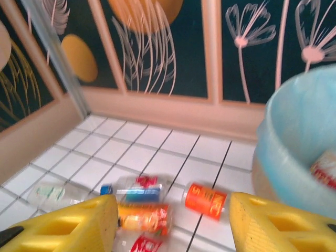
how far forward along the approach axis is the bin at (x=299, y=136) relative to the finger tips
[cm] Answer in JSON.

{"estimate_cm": 18.8}

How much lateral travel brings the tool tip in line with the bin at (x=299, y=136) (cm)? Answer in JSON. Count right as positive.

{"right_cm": 18.4}

